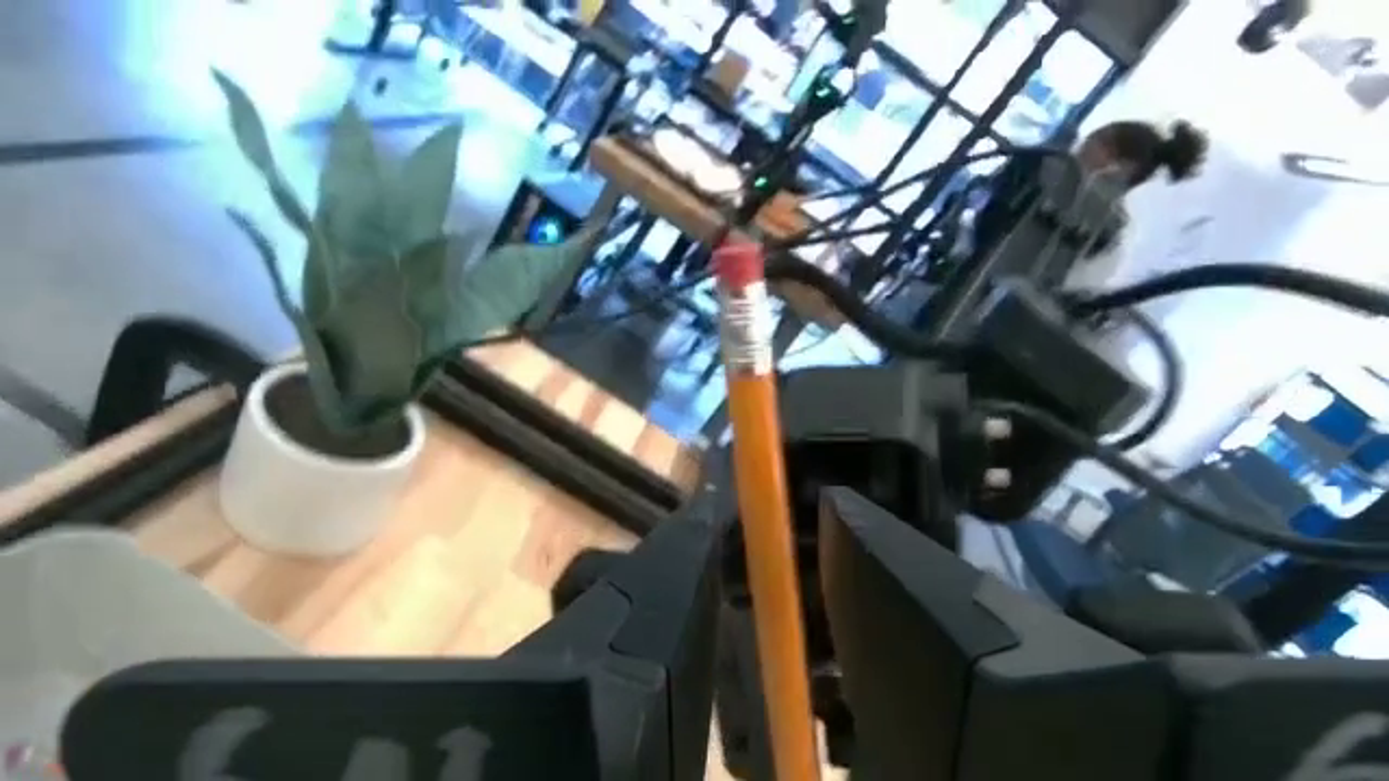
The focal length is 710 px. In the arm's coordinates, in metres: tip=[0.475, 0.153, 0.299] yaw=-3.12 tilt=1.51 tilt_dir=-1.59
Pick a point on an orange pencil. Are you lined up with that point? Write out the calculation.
Orange pencil: at (758, 500)
Going straight down, the gripper lands at: (766, 521)
Offset right in the picture: about -0.001 m
Offset up in the picture: about 0.004 m
Picture right, in the arm's axes = (cos(yaw), sin(yaw)) = (cos(-3.12), sin(-3.12)) = (-1.000, -0.022)
Picture up, in the arm's axes = (-sin(yaw), cos(yaw)) = (0.022, -1.000)
Move = offset right * picture right + offset up * picture up = -0.001 * (-1.000, -0.022) + 0.004 * (0.022, -1.000) = (0.001, -0.004) m
Goal = tip + move = (0.475, 0.153) + (0.001, -0.004) = (0.476, 0.149) m
Distance to move = sqrt(0.001^2 + (-0.004)^2) = 0.004 m
Lined up (within 0.02 m)? 0.004 < 0.02, so yes
